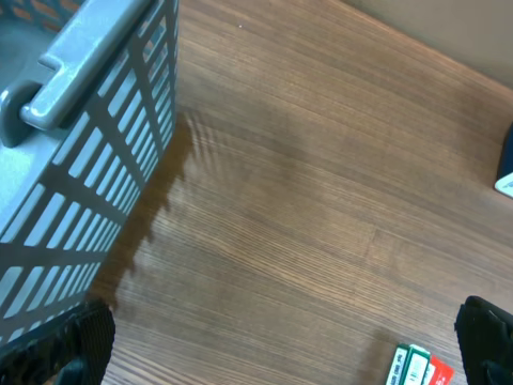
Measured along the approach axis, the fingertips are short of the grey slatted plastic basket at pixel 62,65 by 5.6 cm.
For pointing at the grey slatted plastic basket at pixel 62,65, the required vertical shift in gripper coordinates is up.
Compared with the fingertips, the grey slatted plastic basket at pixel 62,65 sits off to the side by 7.7 cm left.
